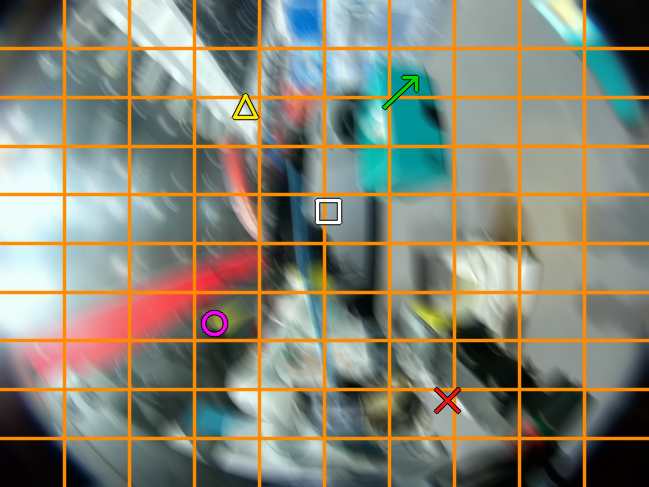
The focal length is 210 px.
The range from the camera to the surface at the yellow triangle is 6.04 meters.
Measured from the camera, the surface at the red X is 0.32 meters away.
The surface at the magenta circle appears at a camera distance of 0.08 meters.
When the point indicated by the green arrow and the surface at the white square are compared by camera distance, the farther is the surface at the white square.
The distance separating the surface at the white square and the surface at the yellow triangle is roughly 6.00 meters.
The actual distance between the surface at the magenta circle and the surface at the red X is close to 0.53 meters.
